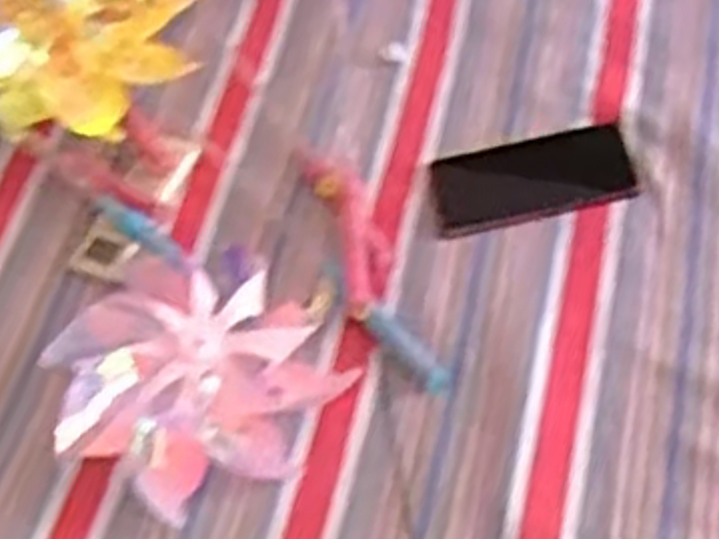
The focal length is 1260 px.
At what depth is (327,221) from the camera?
39.07 inches

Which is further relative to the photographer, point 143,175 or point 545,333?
point 143,175

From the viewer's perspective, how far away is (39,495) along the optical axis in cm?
98.9

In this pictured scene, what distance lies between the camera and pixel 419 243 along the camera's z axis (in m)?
0.990

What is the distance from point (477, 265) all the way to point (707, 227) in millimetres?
182

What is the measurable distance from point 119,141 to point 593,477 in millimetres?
467

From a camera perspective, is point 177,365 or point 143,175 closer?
point 177,365

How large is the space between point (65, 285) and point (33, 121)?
14.0cm

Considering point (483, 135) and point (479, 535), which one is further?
point (483, 135)

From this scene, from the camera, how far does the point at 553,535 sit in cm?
84.2

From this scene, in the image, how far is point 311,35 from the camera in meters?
1.123

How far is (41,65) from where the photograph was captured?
1090 millimetres

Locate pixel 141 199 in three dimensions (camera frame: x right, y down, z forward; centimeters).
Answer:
(-17.2, -5.7, 103.3)

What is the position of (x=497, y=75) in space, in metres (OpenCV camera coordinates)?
(0.118, -0.166, 1.065)

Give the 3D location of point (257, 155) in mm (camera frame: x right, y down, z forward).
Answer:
(-83, -95, 1061)

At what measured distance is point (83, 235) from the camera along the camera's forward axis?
1.054m

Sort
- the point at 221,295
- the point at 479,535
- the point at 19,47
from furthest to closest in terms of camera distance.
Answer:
the point at 19,47 > the point at 221,295 > the point at 479,535

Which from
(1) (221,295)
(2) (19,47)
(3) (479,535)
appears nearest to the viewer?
(3) (479,535)

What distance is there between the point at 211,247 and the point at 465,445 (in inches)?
10.02

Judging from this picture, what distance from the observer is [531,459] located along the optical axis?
878 mm

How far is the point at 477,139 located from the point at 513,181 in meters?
0.054

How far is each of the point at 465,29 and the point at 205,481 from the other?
17.02 inches

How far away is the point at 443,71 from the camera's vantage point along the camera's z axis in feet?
3.495
